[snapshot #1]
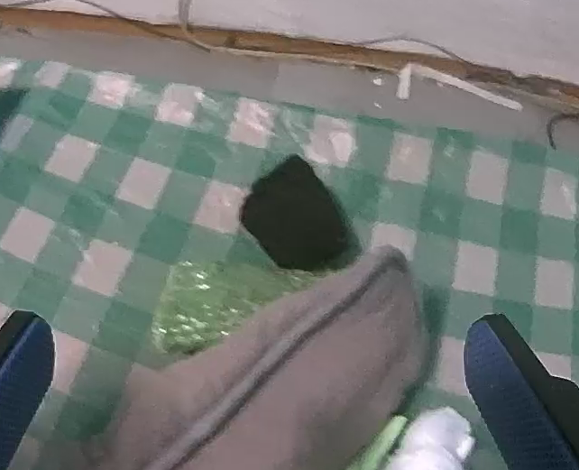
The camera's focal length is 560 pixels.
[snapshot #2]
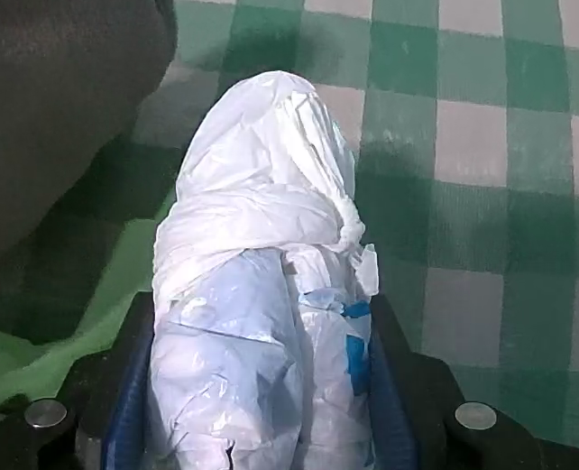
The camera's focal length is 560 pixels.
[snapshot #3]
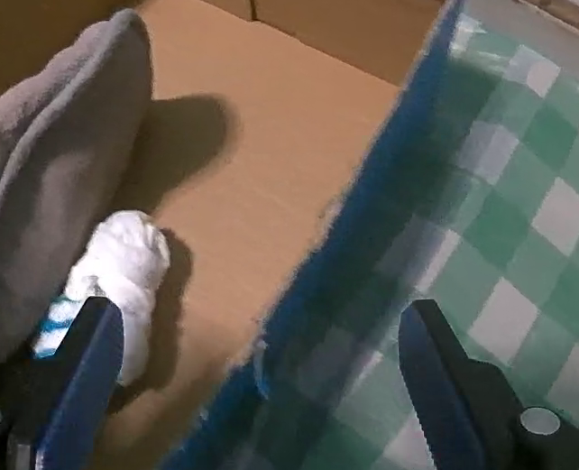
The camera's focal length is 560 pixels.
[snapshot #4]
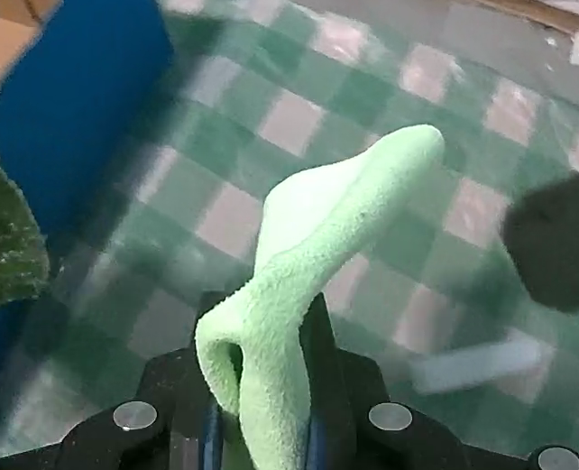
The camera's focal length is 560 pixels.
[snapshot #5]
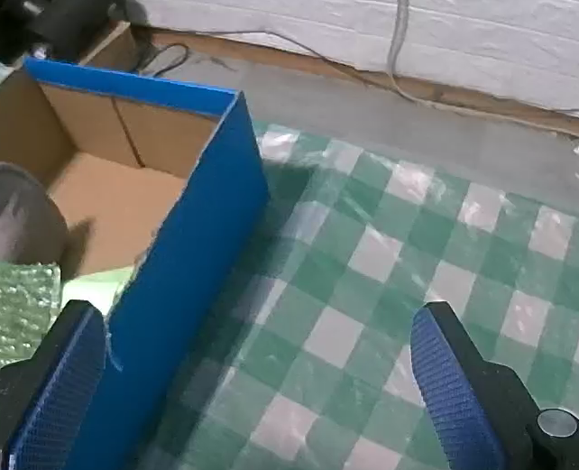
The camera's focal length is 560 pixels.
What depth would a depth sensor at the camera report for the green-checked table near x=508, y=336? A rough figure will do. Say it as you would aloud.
Three hundred sixty-five millimetres

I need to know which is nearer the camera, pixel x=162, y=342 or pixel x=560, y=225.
Pixel x=162, y=342

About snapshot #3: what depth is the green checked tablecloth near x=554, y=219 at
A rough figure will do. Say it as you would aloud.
Two hundred seventy-nine millimetres

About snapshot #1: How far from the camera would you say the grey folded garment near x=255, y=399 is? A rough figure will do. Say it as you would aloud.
Two hundred forty-three millimetres

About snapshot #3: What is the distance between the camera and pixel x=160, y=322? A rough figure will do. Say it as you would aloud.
Two hundred seventy-one millimetres

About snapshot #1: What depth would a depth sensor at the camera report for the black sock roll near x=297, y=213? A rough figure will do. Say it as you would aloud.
Three hundred forty-one millimetres

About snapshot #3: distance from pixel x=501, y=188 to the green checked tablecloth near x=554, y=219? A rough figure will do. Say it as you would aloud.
Thirty-six millimetres

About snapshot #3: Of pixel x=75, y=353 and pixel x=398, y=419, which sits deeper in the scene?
Pixel x=398, y=419

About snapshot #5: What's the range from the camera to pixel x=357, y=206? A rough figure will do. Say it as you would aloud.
Four hundred seventeen millimetres

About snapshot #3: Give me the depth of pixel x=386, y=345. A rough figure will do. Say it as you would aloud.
Two hundred forty-nine millimetres

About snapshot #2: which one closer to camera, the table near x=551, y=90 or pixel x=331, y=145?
Pixel x=331, y=145

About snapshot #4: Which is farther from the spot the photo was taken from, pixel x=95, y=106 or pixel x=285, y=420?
Pixel x=95, y=106

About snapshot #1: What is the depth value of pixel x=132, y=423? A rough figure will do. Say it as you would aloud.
Two hundred twenty-nine millimetres

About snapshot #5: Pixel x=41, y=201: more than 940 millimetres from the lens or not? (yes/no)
No

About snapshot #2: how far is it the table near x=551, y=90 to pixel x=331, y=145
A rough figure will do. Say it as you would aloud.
One hundred fifty-two millimetres

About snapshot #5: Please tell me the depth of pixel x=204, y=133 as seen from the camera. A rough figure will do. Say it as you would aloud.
Four hundred millimetres

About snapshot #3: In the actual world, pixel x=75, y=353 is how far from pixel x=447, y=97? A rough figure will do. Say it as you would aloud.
Two hundred sixty-eight millimetres

